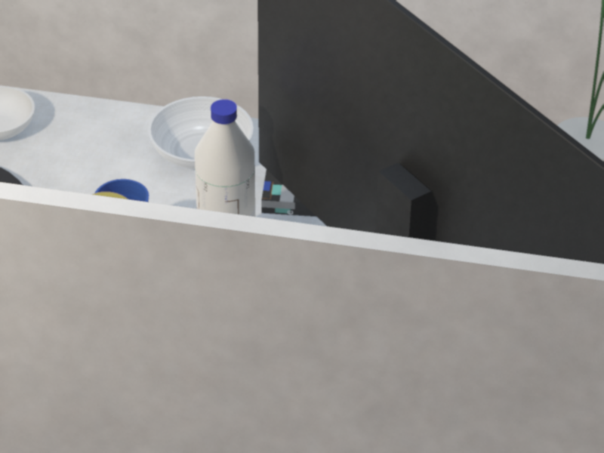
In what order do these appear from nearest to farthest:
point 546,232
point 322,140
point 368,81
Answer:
point 546,232 < point 368,81 < point 322,140

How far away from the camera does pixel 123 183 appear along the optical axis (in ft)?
6.920

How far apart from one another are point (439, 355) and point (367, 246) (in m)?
0.132

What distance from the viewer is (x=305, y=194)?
2.029 meters

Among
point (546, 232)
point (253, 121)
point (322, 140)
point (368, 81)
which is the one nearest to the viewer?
point (546, 232)

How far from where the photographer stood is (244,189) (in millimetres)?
2044

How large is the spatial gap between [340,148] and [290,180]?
0.473 ft

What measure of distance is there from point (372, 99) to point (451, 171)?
0.429 feet

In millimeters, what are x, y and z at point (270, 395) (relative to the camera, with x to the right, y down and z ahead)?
(-29, 155, 1632)

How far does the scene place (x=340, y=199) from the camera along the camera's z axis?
196.2 cm

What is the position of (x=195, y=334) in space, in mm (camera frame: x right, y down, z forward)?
(-95, 97, 1598)

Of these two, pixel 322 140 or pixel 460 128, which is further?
pixel 322 140

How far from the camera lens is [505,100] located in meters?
1.621

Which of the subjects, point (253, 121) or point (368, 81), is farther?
point (253, 121)

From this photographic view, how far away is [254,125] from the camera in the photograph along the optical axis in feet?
7.614

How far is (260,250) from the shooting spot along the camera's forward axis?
1.516 m

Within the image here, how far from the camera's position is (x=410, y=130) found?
1.782 m

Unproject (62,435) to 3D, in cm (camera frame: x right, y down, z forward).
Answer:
(-23.2, 20.2, 172.5)

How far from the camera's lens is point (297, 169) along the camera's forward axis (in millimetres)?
2023

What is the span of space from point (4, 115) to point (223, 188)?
43.2 centimetres

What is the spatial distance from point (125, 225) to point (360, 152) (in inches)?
16.67

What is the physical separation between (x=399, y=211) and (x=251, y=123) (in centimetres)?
49.5
